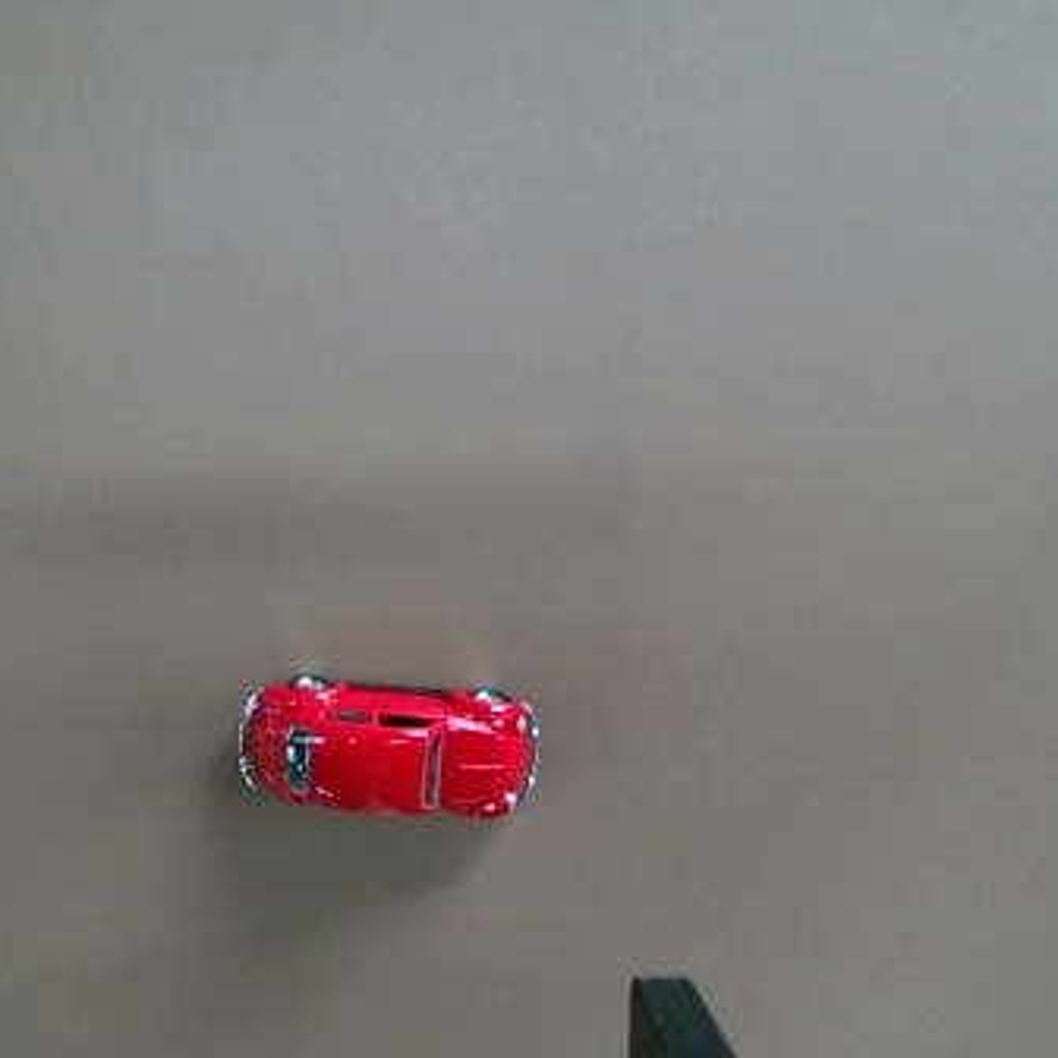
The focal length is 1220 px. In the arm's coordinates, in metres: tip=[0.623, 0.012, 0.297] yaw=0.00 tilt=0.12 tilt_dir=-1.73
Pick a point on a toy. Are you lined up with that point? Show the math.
Toy: at (357, 747)
Spot straight below the gripper: (337, 540)
Gap right in the picture ≈ 0.006 m
Gap up in the picture ≈ -0.069 m
Picture right, in the arm's axes = (cos(yaw), sin(yaw)) = (cos(0.00), sin(0.00)) = (1.000, 0.000)
Picture up, in the arm's axes = (-sin(yaw), cos(yaw)) = (0.000, 1.000)
Move = gap right * picture right + gap up * picture up = 0.006 * (1.000, 0.000) + (-0.069) * (0.000, 1.000) = (0.006, -0.069) m
Goal = tip + move = (0.623, 0.012) + (0.006, -0.069) = (0.629, -0.057) m
Distance to move = sqrt(0.006^2 + (-0.069)^2) = 0.069 m
Lined up (within 0.02 m)? 0.069 >= 0.02, so no
